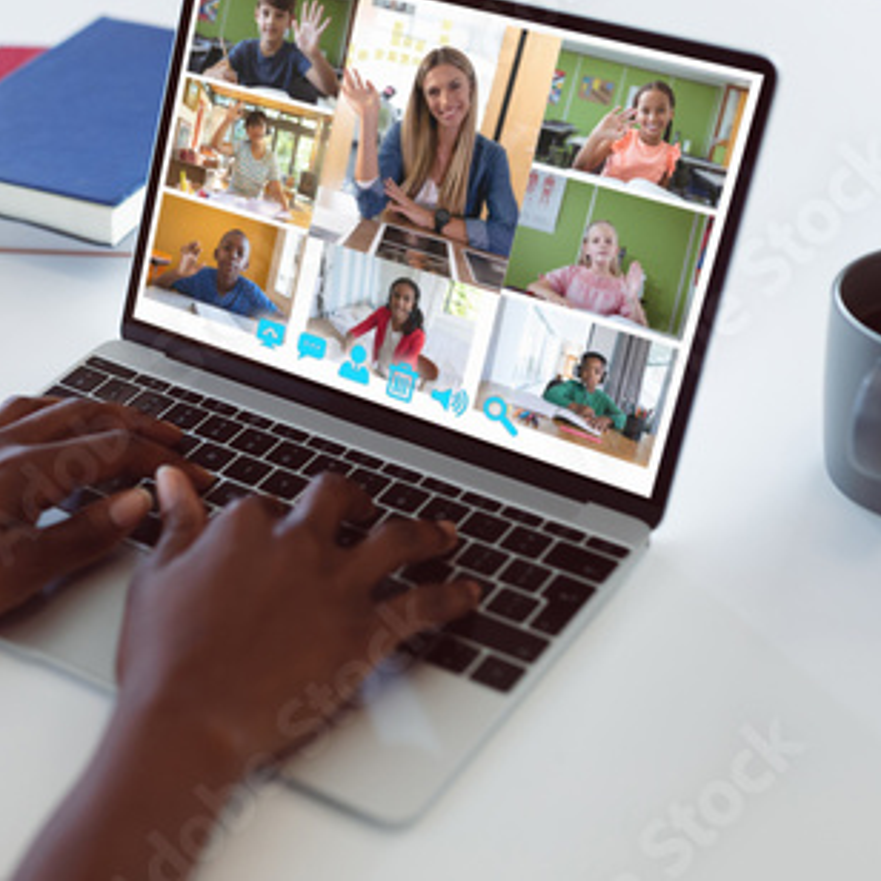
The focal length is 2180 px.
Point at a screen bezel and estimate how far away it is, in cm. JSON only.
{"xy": [424, 427], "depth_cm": 99.0}
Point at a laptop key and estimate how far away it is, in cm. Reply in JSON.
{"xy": [499, 636], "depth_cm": 88.6}
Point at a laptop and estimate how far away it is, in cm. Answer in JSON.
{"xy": [473, 336], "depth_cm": 97.7}
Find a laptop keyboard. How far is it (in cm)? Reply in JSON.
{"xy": [484, 547], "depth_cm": 92.8}
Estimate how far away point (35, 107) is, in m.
1.194
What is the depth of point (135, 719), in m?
0.822
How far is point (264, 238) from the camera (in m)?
1.024
